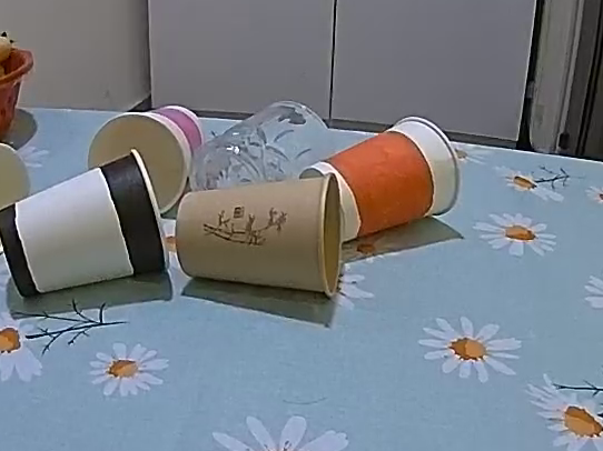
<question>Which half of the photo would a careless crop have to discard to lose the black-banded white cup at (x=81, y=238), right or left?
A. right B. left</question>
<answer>B</answer>
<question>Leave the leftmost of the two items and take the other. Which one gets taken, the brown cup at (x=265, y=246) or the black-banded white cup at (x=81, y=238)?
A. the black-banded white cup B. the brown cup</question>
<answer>B</answer>
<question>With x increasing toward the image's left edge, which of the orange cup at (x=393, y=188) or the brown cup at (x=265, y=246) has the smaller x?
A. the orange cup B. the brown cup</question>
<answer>A</answer>
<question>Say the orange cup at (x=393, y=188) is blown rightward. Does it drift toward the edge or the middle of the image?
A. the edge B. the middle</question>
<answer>A</answer>
